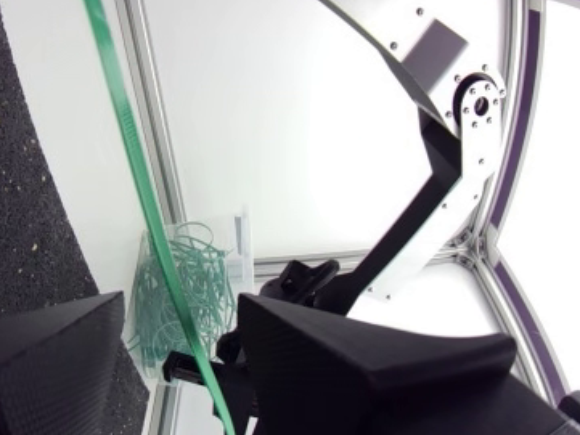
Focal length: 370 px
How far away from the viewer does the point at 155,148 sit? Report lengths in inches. 24.8 in
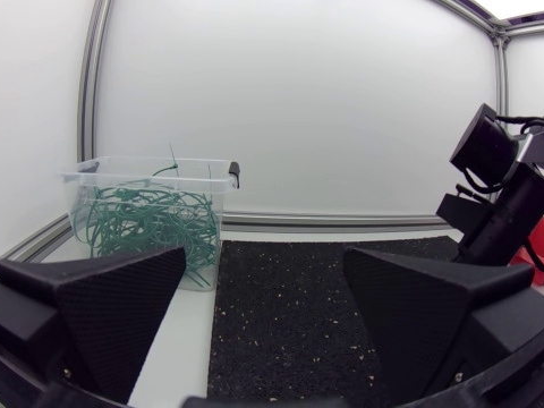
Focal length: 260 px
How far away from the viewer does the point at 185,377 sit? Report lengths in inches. 8.2 in
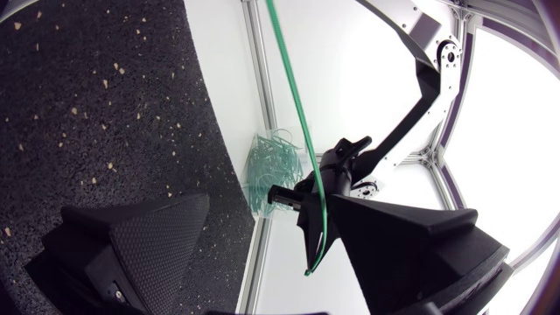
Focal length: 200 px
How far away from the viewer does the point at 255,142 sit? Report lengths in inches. 23.0 in
